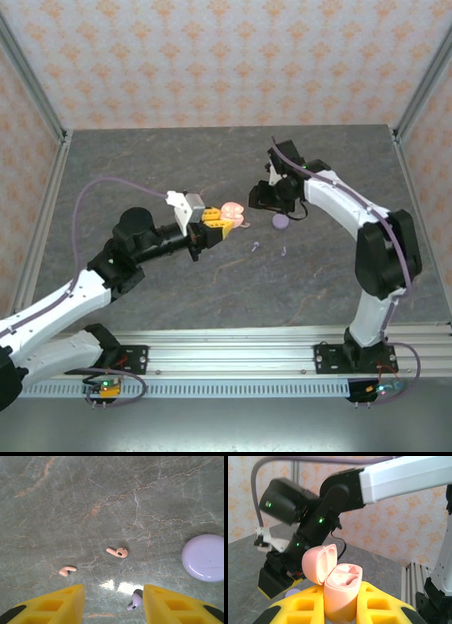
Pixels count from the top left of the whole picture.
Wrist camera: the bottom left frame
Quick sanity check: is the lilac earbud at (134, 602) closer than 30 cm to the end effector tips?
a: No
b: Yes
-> b
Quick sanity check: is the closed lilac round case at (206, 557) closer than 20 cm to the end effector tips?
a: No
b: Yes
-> b
